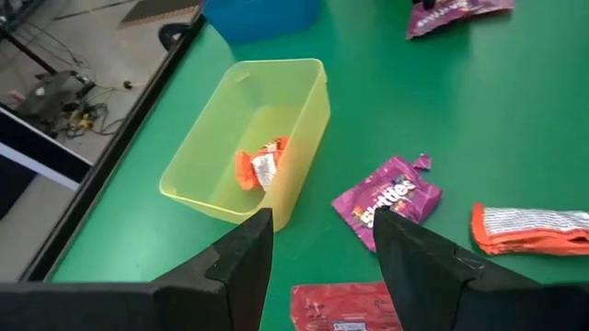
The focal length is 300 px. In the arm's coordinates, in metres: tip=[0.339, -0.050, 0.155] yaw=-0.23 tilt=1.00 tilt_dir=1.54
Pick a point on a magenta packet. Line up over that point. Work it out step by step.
Magenta packet: at (393, 188)
Where the gripper would land: (370, 303)
Error right in the picture ≈ 0.035 m
Error up in the picture ≈ 0.093 m
Picture right, in the arm's axes = (cos(yaw), sin(yaw)) = (cos(-0.23), sin(-0.23)) = (0.974, -0.228)
Picture up, in the arm's axes = (-sin(yaw), cos(yaw)) = (0.228, 0.974)
Move = error right * picture right + error up * picture up = 0.035 * (0.974, -0.228) + 0.093 * (0.228, 0.974) = (0.055, 0.083) m
New position = tip + move = (0.339, -0.050) + (0.055, 0.083) = (0.394, 0.033) m
Length of the move = sqrt(0.055^2 + 0.083^2) = 0.100 m
Lined up already (within 0.02 m)? 0.100 >= 0.02, so no
